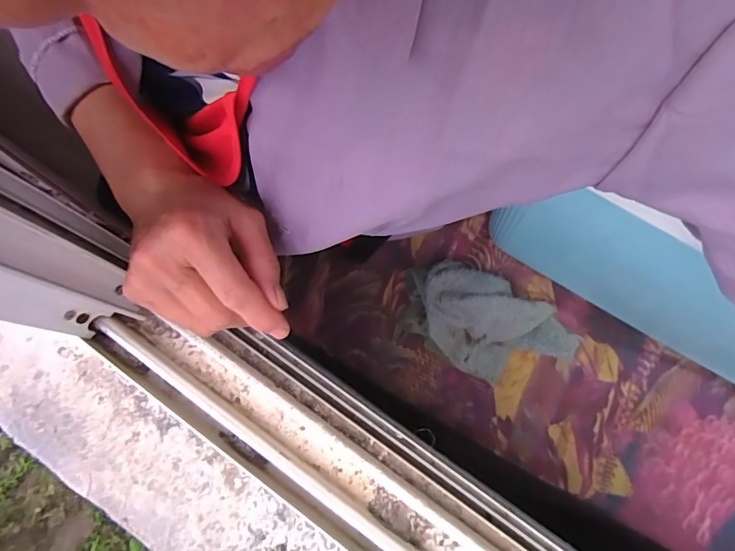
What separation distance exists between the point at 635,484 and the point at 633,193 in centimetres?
49.7

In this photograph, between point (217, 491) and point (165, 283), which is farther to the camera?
point (217, 491)

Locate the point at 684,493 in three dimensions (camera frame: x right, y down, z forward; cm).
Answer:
(39.7, 27.1, 56.8)

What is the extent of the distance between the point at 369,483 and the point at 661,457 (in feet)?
1.518

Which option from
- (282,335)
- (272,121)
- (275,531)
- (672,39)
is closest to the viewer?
(672,39)

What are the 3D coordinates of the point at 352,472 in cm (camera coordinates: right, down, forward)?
(-1.0, 13.7, 33.0)

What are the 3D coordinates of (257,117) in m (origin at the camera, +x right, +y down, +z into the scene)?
(-0.063, -0.092, 0.263)

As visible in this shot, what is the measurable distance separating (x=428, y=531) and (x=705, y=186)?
26.9 centimetres

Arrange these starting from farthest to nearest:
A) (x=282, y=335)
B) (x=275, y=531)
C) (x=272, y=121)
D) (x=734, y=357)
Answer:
(x=734, y=357) → (x=275, y=531) → (x=282, y=335) → (x=272, y=121)

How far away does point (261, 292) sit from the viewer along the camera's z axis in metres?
0.265

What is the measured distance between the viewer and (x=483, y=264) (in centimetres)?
65.1

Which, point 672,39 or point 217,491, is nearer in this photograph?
point 672,39

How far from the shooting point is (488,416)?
596mm

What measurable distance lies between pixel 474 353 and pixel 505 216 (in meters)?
0.191

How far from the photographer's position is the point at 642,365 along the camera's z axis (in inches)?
23.99

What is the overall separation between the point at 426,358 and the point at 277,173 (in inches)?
15.94

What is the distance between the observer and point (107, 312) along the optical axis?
337 mm

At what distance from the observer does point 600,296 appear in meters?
0.600

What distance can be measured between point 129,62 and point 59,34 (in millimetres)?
90

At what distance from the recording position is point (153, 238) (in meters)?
0.247

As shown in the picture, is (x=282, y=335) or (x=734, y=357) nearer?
(x=282, y=335)

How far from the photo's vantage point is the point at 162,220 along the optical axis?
25.1 cm

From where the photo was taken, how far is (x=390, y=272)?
0.653 metres
